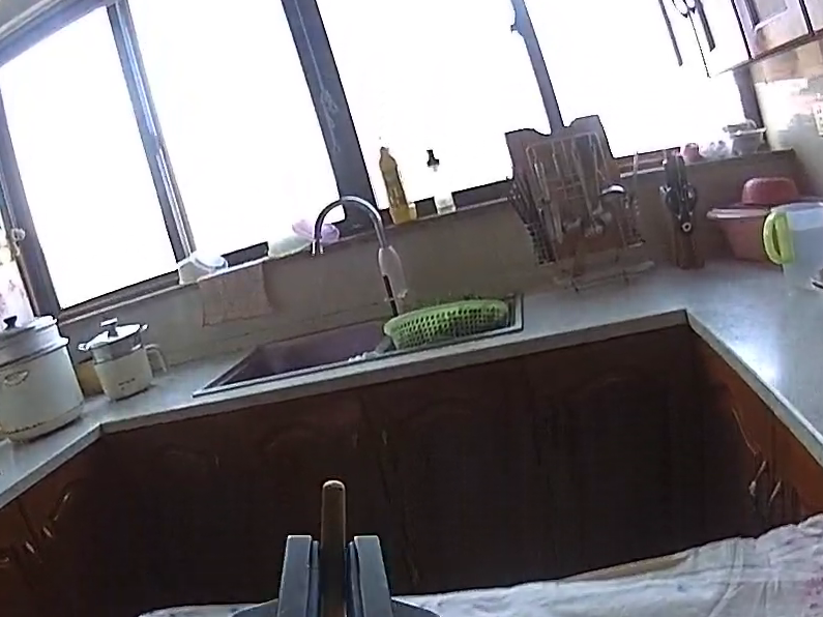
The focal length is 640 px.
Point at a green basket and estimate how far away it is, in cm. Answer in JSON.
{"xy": [451, 321], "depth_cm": 136.6}
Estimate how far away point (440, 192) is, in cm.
177.6
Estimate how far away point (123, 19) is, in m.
1.949
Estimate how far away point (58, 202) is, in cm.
227.7
